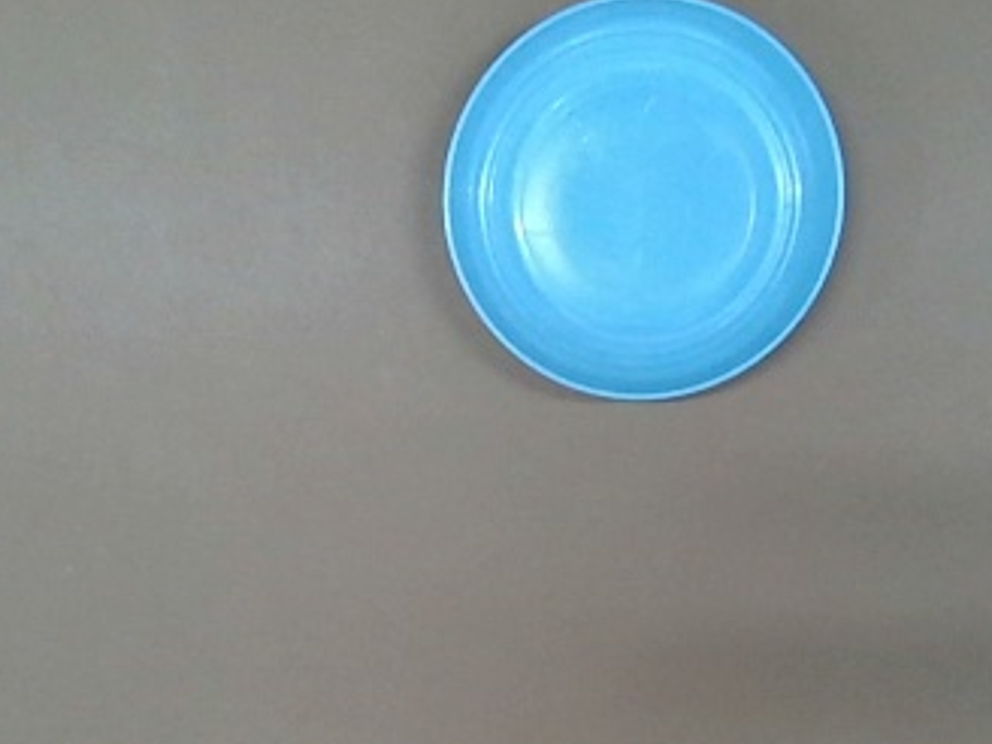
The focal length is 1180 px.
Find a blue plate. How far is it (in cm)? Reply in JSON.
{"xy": [645, 198], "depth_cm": 60.4}
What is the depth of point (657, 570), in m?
0.64
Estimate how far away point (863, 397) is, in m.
0.62
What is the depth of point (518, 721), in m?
0.65
